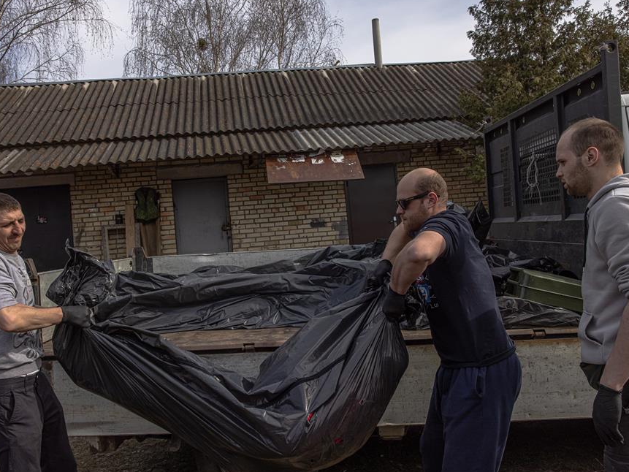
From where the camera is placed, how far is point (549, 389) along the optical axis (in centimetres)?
270

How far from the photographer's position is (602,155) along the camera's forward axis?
6.30ft

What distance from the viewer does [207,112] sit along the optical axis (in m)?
11.3

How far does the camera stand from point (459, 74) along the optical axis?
518 inches

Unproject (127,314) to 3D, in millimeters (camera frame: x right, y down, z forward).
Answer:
(-1054, 443, 3082)

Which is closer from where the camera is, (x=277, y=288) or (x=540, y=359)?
(x=540, y=359)

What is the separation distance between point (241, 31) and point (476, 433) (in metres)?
19.2

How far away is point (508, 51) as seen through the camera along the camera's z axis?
981 centimetres

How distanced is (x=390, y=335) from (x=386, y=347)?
58 mm

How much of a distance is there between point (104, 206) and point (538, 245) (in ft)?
27.9

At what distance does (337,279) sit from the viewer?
3.58m

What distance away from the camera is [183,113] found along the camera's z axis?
37.1 ft

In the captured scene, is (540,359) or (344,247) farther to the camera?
(344,247)

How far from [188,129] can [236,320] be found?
7970 mm

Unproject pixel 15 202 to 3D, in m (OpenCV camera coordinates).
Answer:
(-1.39, -0.16, 2.52)

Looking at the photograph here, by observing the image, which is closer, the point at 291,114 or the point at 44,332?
the point at 44,332

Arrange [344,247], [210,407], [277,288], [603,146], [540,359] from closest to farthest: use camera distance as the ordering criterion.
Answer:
[603,146], [210,407], [540,359], [277,288], [344,247]

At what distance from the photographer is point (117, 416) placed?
2.59 metres

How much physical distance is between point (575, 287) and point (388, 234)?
8082 millimetres

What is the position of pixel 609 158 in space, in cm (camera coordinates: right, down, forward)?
(100, -26, 192)

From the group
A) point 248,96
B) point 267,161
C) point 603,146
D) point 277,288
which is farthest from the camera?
point 248,96

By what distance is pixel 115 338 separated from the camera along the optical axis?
248cm

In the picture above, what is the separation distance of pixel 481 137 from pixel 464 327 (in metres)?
8.36
